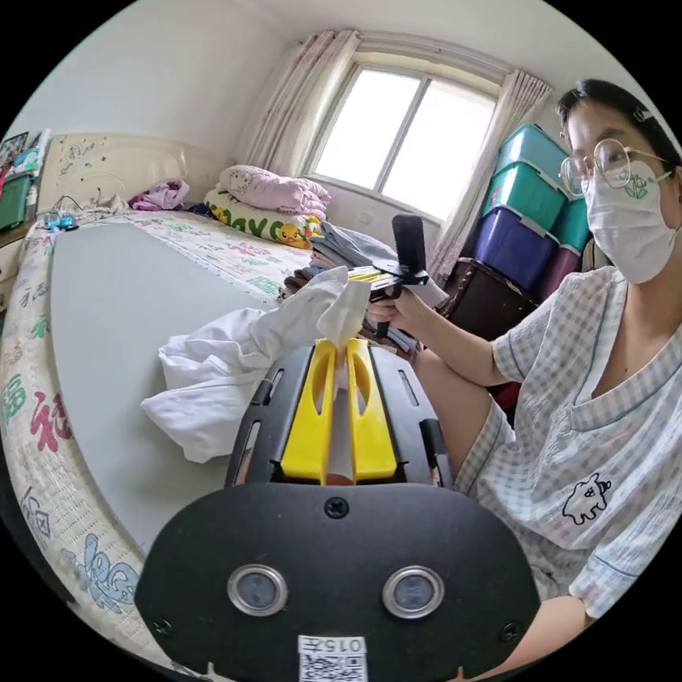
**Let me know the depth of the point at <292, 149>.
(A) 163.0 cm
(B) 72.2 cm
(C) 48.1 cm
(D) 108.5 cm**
(A) 163.0 cm

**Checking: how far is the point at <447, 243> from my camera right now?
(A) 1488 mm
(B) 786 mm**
(A) 1488 mm

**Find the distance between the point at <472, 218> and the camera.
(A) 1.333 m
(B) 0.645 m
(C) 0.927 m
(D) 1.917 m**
(A) 1.333 m

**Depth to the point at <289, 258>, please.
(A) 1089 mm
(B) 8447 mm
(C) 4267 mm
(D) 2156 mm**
(A) 1089 mm

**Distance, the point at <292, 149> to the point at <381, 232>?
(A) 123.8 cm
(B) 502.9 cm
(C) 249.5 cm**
(A) 123.8 cm

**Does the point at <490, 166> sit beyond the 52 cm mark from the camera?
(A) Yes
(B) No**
(A) Yes

